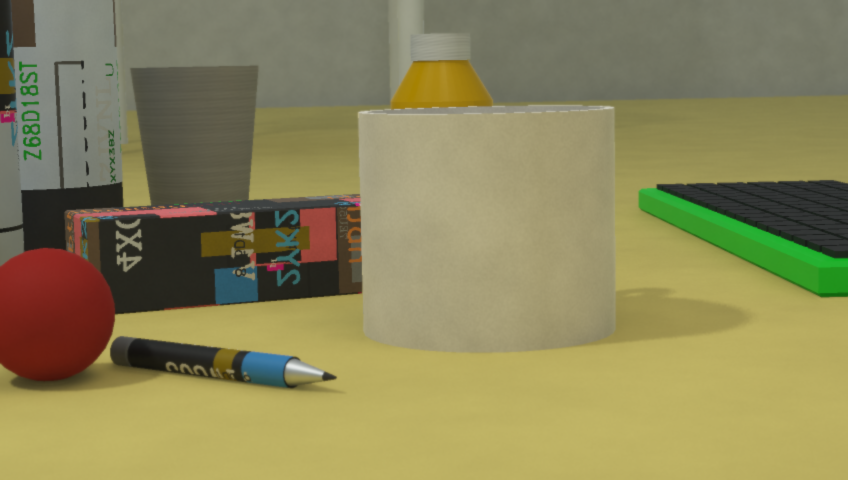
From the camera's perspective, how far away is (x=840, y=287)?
1.856 feet

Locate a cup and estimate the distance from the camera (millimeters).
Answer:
[196,131], 762 millimeters

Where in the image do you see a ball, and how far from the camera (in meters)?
[53,314], 0.422 meters

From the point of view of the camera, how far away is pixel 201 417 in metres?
0.391

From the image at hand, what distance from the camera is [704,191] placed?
2.793 ft

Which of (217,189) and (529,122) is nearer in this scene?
(529,122)

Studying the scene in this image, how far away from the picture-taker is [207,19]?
3736 mm

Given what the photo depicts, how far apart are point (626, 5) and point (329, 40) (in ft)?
2.528

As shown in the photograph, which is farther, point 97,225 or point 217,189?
point 217,189

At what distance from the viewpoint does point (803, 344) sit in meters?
0.474

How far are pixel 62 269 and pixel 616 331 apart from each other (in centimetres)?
18.9

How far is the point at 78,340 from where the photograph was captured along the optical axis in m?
0.427

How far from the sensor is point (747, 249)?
66.6cm

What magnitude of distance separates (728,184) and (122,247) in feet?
1.489

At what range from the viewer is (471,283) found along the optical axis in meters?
0.469

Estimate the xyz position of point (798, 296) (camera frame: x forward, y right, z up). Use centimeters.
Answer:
(57.1, 14.6, -2.2)

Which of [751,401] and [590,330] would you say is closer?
[751,401]

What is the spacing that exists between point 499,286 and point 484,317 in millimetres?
11

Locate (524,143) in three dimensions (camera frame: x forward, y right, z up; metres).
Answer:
(0.465, 0.032, 0.031)
